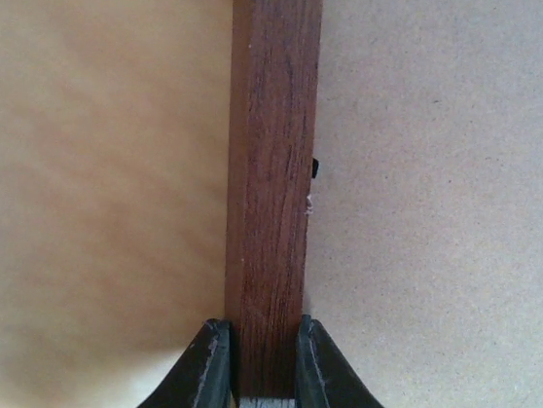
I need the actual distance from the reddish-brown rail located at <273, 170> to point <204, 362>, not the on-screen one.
4.0 cm.

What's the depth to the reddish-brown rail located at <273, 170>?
7.9 cm.

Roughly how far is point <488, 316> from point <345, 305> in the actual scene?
5.3 cm.

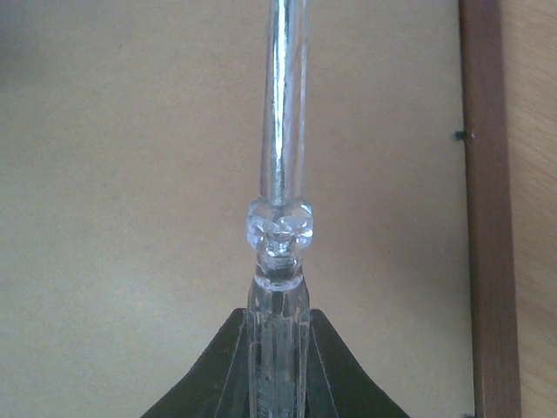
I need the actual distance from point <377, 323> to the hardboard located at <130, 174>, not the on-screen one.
16.4 cm.

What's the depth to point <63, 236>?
21.1 cm.

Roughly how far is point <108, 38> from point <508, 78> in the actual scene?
23.6 cm.

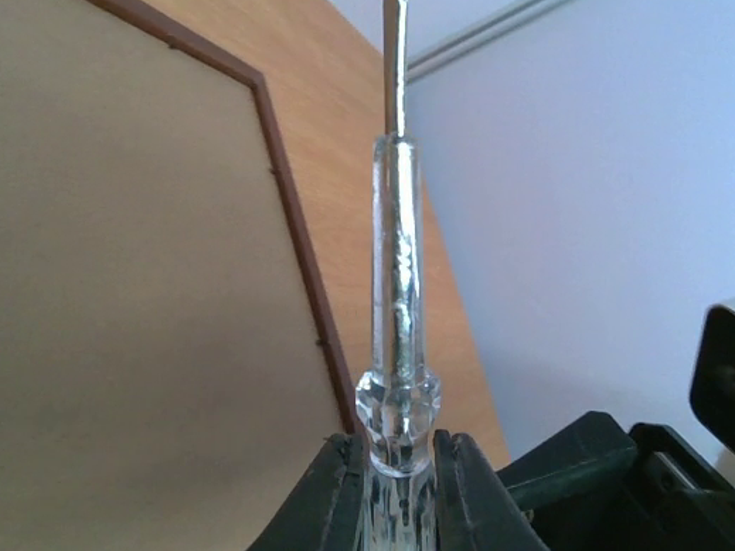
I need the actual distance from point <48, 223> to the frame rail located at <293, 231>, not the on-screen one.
19.3 cm.

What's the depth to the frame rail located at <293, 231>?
41.9 cm.

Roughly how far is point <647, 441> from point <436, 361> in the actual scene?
41.8 cm.

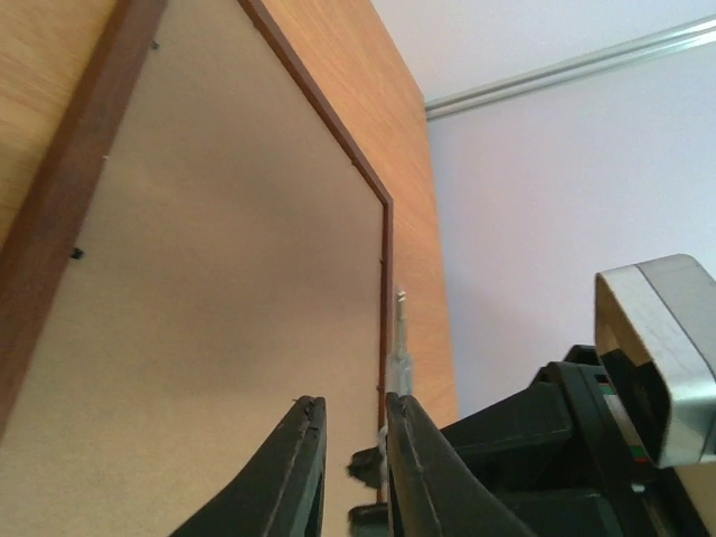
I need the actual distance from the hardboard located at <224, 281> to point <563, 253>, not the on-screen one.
63.9 cm.

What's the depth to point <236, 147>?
27.3 cm.

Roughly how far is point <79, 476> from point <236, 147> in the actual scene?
19.2 cm.

